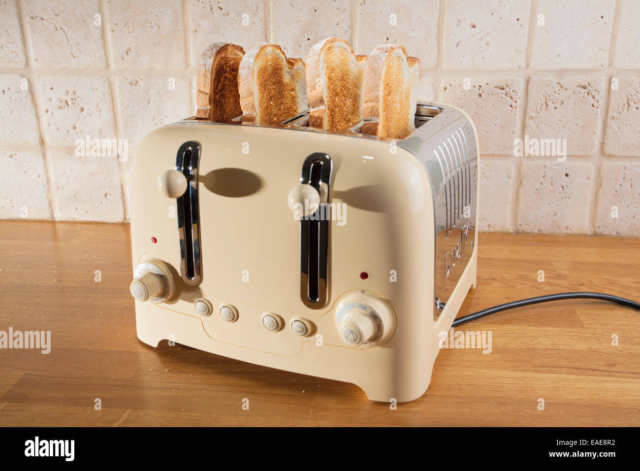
The toaster is roughly 313 mm across.
